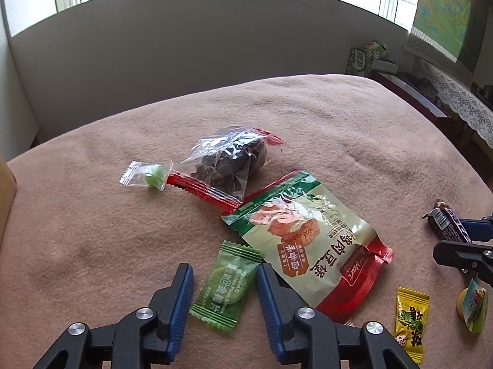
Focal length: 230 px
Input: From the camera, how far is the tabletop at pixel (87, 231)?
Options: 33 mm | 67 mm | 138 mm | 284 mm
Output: 138 mm
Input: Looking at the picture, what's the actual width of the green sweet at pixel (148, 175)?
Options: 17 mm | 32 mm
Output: 17 mm
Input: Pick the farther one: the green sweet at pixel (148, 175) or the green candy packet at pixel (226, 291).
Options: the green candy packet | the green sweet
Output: the green sweet
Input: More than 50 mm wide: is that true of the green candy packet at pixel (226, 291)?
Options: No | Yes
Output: No
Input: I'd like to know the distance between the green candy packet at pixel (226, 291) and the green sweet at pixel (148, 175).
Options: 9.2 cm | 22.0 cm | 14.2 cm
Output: 9.2 cm
